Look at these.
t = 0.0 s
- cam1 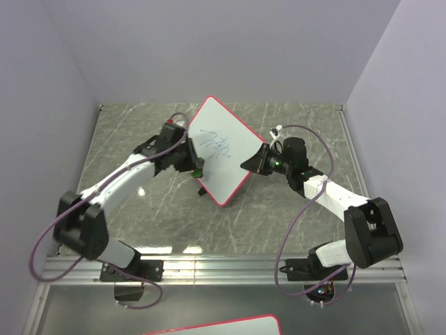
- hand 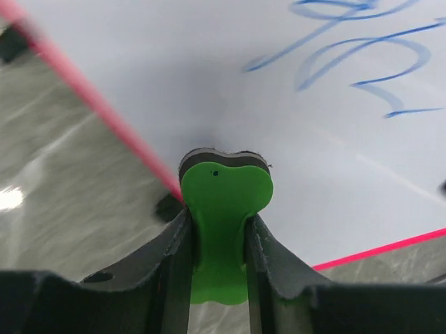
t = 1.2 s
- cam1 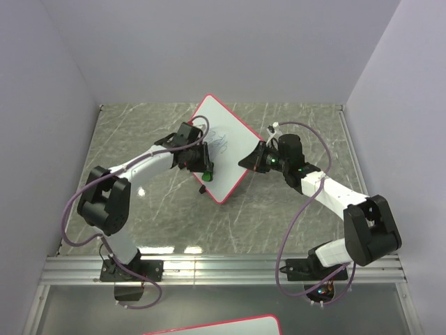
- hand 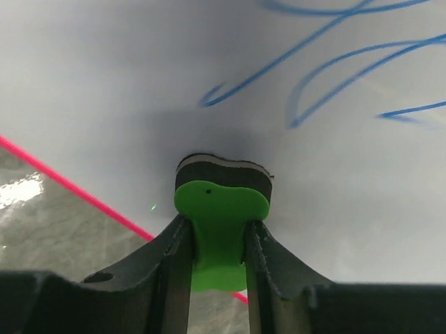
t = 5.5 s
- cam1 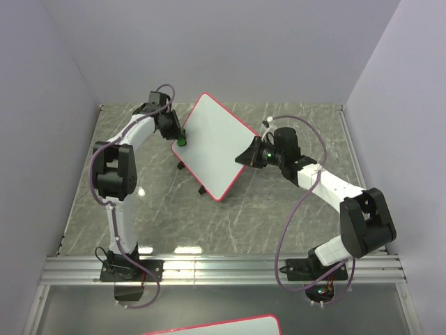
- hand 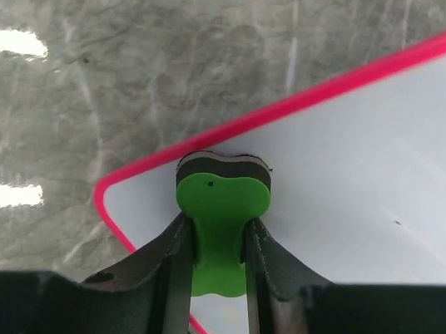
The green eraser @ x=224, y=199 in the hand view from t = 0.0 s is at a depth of 5.1 in.
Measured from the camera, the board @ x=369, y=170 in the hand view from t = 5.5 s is 5.0 in away.
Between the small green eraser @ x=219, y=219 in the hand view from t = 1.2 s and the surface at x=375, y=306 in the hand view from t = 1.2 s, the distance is 4.0 in.
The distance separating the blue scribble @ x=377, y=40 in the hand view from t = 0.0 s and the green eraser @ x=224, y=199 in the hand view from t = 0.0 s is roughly 4.6 in.
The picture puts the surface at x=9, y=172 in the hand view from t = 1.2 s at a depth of 7.1 in.
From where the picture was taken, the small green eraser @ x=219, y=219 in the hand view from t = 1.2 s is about 5.2 in away.
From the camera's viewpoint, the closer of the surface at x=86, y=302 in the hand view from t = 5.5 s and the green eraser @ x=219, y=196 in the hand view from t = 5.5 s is the surface at x=86, y=302 in the hand view from t = 5.5 s.
